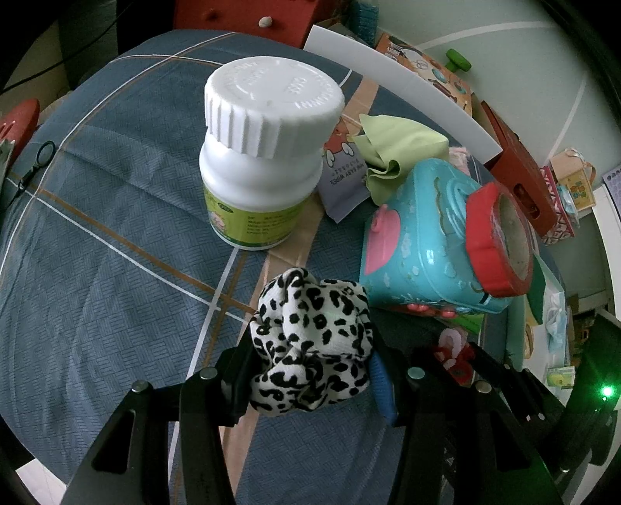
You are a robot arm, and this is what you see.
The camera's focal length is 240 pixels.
[request] Depth comparison between the spot at pixel 144,347 and the spot at pixel 482,216: which is farther?
Options: the spot at pixel 144,347 | the spot at pixel 482,216
[reply] the spot at pixel 144,347
[request] Depth comparison between the spot at pixel 460,239 and the spot at pixel 130,135: which is farther?
Options: the spot at pixel 460,239 | the spot at pixel 130,135
[reply] the spot at pixel 130,135
[request] Depth comparison between the spot at pixel 291,272 and the spot at pixel 340,164: which is farther?
Options: the spot at pixel 291,272 | the spot at pixel 340,164
[reply] the spot at pixel 340,164
[request] How far is the spot at pixel 421,407 from me, looking through this camera?
Options: 6.1 cm | 3.8 cm
[reply] 6.1 cm
